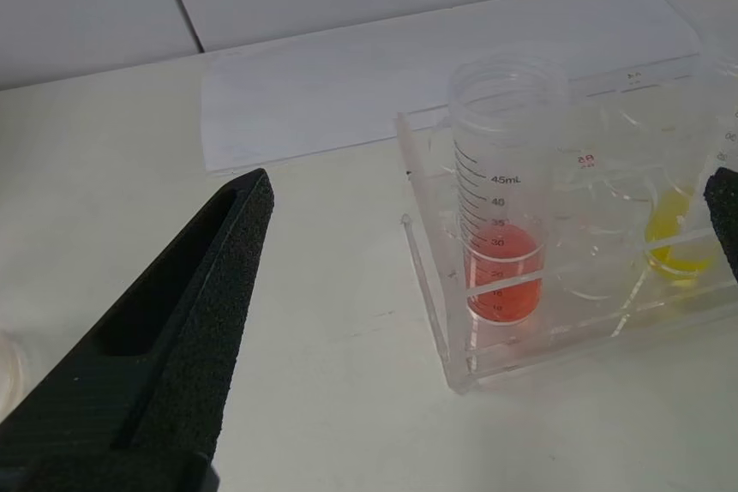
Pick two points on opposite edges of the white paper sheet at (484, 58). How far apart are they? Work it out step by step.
Physical size ≈ 30.7 cm
Edges: (201, 115), (681, 19)
Apparent size = sqrt((681 - 201)^2 + (115 - 19)^2) = 490 px
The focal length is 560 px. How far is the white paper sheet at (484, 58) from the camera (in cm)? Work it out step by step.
Depth = focal length * physical size / apparent size = 560 * 30.7 / 490 = 35.1 cm
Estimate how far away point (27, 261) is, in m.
0.26
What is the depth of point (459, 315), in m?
0.23
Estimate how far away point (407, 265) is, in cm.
25.3
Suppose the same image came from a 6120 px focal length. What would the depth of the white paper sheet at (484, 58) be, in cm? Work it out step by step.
Depth = focal length * physical size / apparent size = 6120 * 30.7 / 490 = 383.4 cm
